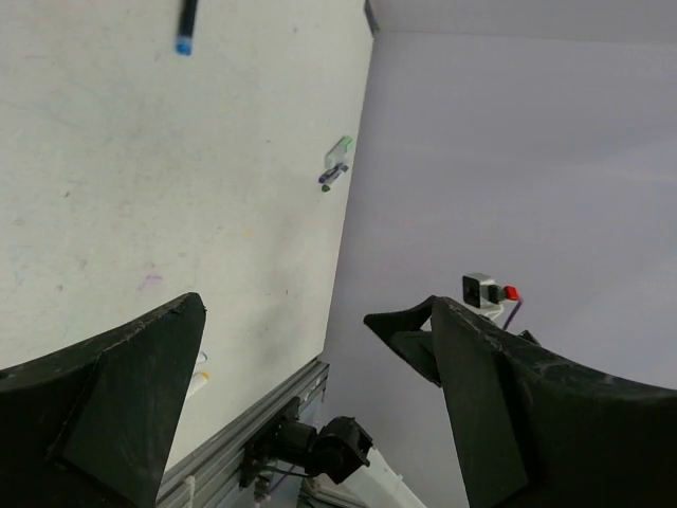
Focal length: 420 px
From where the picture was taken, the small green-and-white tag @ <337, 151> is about 0.725 m away.
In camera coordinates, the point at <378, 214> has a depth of 0.901 m.
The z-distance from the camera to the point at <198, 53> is 0.328 m.
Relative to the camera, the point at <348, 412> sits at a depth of 0.941 m.
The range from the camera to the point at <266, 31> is 0.422 m.
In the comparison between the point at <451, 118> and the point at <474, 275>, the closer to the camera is the point at <474, 275>.
